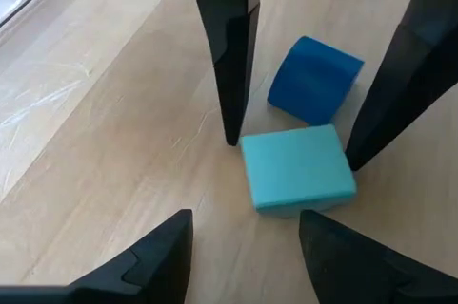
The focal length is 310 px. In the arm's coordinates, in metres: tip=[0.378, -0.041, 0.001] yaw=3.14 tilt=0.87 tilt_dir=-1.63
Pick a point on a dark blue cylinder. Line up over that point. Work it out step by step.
Dark blue cylinder: pixel (315, 78)
Where the gripper would land: (241, 234)
Gap right in the picture ~ 0.029 m
Gap up in the picture ~ 0.057 m
Picture right, in the arm's axes = (cos(yaw), sin(yaw)) = (cos(3.14), sin(3.14)) = (-1.000, 0.002)
Picture up, in the arm's axes = (-sin(yaw), cos(yaw)) = (-0.002, -1.000)
Move = gap right * picture right + gap up * picture up = 0.029 * (-1.000, 0.002) + 0.057 * (-0.002, -1.000) = (-0.029, -0.057) m
Target = tip + move = (0.378, -0.041) + (-0.029, -0.057) = (0.349, -0.098) m
Length of the move = sqrt((-0.029)**2 + (-0.057)**2) = 0.064 m
Lined up already (within 0.02 m)? 0.064 >= 0.02, so no
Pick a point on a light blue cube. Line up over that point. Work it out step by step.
Light blue cube: pixel (298, 169)
Where the gripper would land: (241, 234)
Gap right in the picture ~ 0.018 m
Gap up in the picture ~ 0.018 m
Picture right, in the arm's axes = (cos(yaw), sin(yaw)) = (cos(3.14), sin(3.14)) = (-1.000, 0.002)
Picture up, in the arm's axes = (-sin(yaw), cos(yaw)) = (-0.002, -1.000)
Move = gap right * picture right + gap up * picture up = 0.018 * (-1.000, 0.002) + 0.018 * (-0.002, -1.000) = (-0.018, -0.018) m
Target = tip + move = (0.378, -0.041) + (-0.018, -0.018) = (0.360, -0.059) m
Length of the move = sqrt((-0.018)**2 + (-0.018)**2) = 0.025 m
Lined up already (within 0.02 m)? 0.025 >= 0.02, so no
